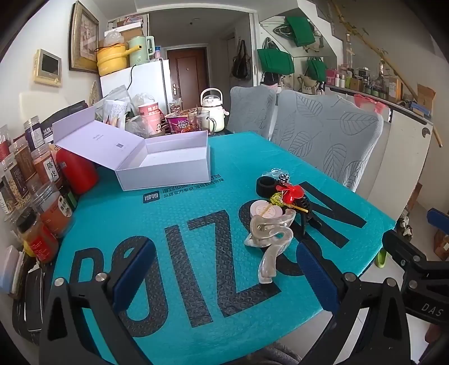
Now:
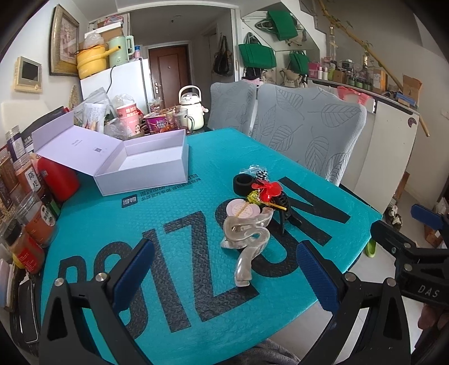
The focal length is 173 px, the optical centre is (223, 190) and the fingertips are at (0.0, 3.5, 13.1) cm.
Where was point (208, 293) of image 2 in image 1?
[231, 289]
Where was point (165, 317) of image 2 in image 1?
[186, 312]
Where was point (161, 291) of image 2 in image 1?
[183, 286]
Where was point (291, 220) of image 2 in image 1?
[311, 222]
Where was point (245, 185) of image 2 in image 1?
[268, 187]
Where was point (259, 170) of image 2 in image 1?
[281, 174]
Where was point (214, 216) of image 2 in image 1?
[238, 215]
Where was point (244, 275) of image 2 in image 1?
[269, 272]
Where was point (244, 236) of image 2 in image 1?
[269, 234]
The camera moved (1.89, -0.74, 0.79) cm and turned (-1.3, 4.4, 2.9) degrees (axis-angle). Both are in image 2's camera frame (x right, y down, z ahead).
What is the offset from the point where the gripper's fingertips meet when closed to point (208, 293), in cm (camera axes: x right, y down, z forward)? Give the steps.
Match in image 1: (231, 289)
Lens distortion: too large to triangulate
Depth ≈ 17.8 cm
Right of the camera ≈ -1.7 cm
Down from the camera ≈ 12.3 cm
From the fingertips = (right, down, depth) - fingertips = (-1.7, 12.3, 17.8) - (0.0, 3.5, 13.1) = (-1.7, 8.8, 4.7) cm
Between the fingers? no
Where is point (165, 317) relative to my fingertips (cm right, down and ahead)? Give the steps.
Match in image 1: (186, 312)
Lens distortion: too large to triangulate
Depth ≈ 15.0 cm
Right of the camera ≈ -6.7 cm
Down from the camera ≈ 14.5 cm
From the fingertips = (right, down, depth) - fingertips = (-6.7, 14.5, 15.0) - (0.0, 3.5, 13.1) = (-6.7, 11.0, 1.9) cm
Between the fingers? no
